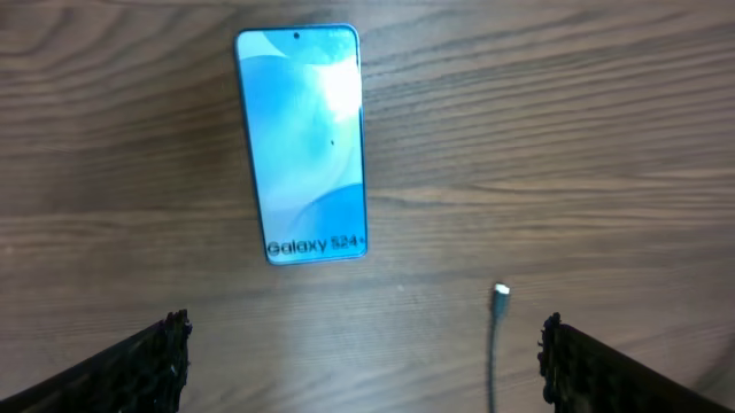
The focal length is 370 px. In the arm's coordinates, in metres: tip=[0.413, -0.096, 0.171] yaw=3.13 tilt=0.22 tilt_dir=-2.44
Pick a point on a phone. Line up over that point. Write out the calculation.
Phone: at (301, 145)
Going straight down, the gripper lands at: (326, 180)
Gap right in the picture ≈ -0.015 m
Gap up in the picture ≈ 0.025 m
Picture right, in the arm's axes = (cos(yaw), sin(yaw)) = (cos(3.13), sin(3.13)) = (-1.000, 0.012)
Picture up, in the arm's axes = (-sin(yaw), cos(yaw)) = (-0.012, -1.000)
Move = gap right · picture right + gap up · picture up = -0.015 · (-1.000, 0.012) + 0.025 · (-0.012, -1.000) = (0.015, -0.025) m
New position = tip + move = (0.413, -0.096) + (0.015, -0.025) = (0.428, -0.121) m
Length of the move = √(0.015² + (-0.025)²) = 0.029 m
Lined up already (within 0.02 m)? 0.029 ≥ 0.02, so no
